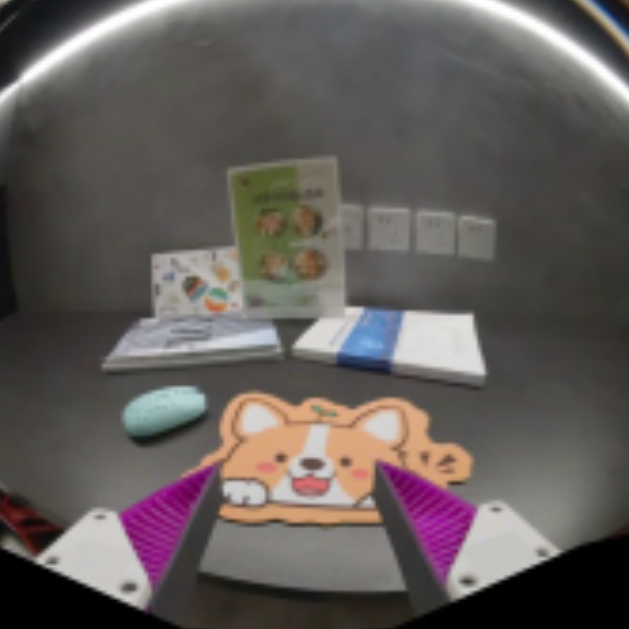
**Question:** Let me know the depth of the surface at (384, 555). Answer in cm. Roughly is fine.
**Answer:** 19 cm

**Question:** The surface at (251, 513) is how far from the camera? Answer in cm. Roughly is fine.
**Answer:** 23 cm

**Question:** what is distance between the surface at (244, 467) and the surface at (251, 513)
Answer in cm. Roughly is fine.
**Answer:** 6 cm

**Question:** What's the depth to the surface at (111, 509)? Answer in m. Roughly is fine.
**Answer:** 0.21 m

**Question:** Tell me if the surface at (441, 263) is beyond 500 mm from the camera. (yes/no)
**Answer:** yes

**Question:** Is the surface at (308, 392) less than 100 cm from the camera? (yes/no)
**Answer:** yes

